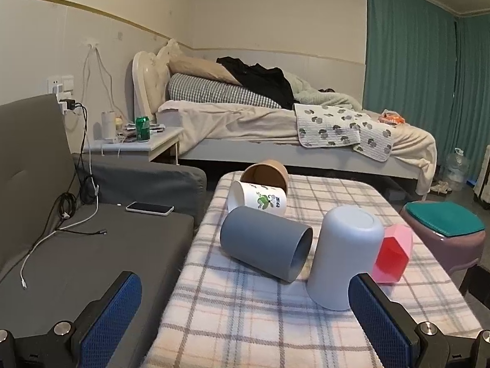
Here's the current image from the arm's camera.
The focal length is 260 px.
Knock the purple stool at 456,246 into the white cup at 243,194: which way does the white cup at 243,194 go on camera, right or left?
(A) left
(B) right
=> (A)
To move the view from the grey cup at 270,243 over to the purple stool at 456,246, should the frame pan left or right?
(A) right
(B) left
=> (A)
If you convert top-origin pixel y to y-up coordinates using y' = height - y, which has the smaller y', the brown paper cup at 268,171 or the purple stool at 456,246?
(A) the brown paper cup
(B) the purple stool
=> (B)
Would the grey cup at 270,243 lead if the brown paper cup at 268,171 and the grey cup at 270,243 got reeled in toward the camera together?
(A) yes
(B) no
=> (A)
